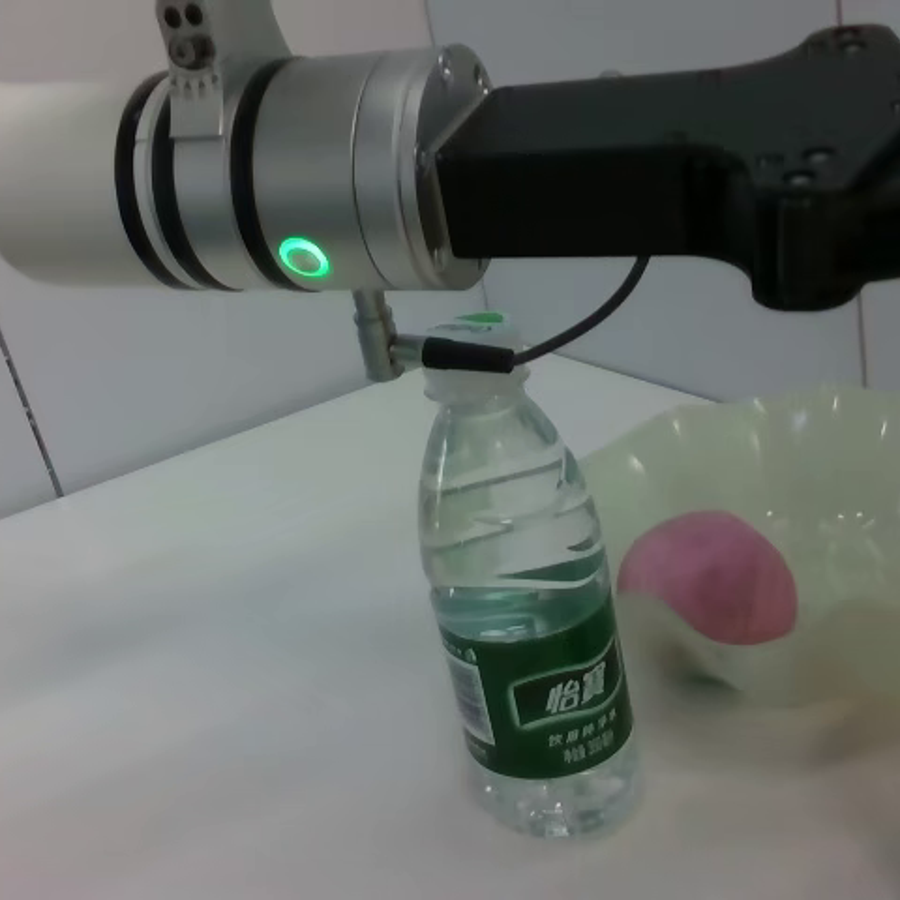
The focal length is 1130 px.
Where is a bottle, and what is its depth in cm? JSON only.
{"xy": [524, 640], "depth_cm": 35.5}
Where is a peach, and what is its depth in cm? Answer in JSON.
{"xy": [705, 580], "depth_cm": 42.3}
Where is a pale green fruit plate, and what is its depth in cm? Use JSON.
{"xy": [777, 422], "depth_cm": 54.2}
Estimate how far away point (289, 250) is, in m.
0.303
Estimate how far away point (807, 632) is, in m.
0.369
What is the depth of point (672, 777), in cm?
40.3
